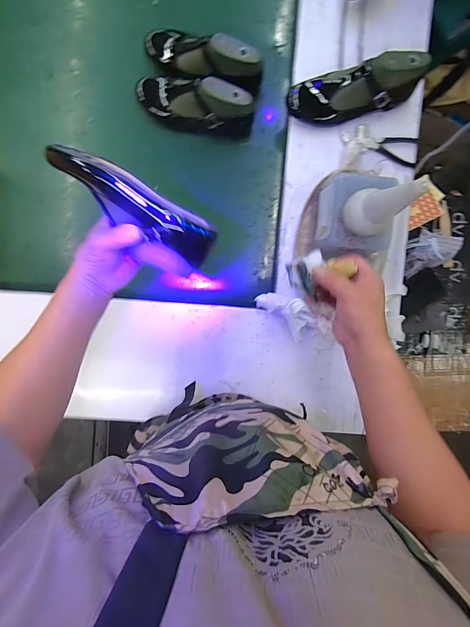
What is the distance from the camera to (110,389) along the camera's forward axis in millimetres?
632

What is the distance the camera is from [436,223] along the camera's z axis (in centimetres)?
72.1

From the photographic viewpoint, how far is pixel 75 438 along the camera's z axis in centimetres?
113.0

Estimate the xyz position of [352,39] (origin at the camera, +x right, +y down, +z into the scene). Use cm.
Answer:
(22.6, -52.5, 59.9)

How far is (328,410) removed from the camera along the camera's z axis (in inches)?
25.02

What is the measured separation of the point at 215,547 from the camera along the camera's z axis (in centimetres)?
18.9

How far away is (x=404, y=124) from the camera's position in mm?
600

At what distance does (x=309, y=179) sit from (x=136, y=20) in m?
0.49

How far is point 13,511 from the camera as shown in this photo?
0.801ft

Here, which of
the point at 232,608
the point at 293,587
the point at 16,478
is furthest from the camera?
the point at 16,478

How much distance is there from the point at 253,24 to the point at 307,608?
2.867 feet

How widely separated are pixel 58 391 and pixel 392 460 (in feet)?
1.35

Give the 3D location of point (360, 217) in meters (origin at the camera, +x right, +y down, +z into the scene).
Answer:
(0.186, -0.142, 0.464)

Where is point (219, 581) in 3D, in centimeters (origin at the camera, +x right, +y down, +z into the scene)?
(-0.8, 14.5, 16.9)

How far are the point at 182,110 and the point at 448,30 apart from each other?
0.62 m

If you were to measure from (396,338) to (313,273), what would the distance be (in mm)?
331

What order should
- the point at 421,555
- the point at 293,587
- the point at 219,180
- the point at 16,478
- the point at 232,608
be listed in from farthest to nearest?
1. the point at 219,180
2. the point at 16,478
3. the point at 421,555
4. the point at 293,587
5. the point at 232,608

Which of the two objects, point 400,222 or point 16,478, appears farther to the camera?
point 400,222

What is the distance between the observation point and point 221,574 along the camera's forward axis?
0.17 m

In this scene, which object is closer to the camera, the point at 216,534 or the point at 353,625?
the point at 353,625

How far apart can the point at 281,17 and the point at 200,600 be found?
2.841 ft

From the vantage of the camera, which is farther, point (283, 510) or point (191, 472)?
point (191, 472)

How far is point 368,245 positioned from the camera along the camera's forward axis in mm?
515
